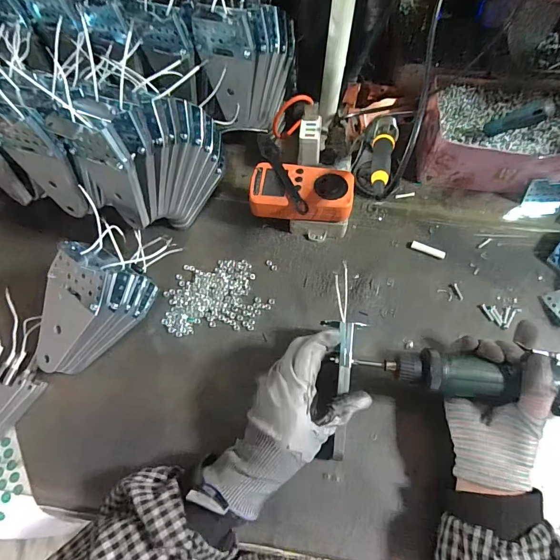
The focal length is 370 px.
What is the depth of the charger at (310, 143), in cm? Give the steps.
Edge pixels: (317, 115), (314, 166)
Real span: about 6.8 cm
Span in the image = sqrt((317 - 314)^2 + (166 - 115)^2) = 51 px
Depth = focal length * real span / span in the image = 370 * 6.8 / 51 = 49.3 cm
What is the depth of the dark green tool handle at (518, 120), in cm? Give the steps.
Edge pixels: (485, 135), (554, 103)
Real span: about 9.5 cm
Span in the image = sqrt((554 - 485)^2 + (135 - 103)^2) = 76 px
Depth = focal length * real span / span in the image = 370 * 9.5 / 76 = 46.2 cm
